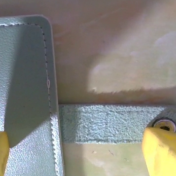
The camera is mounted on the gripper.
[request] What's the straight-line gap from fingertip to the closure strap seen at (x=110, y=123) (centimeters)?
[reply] roughly 1.9 centimeters
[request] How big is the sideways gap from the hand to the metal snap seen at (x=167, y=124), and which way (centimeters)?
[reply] 4.3 centimeters right
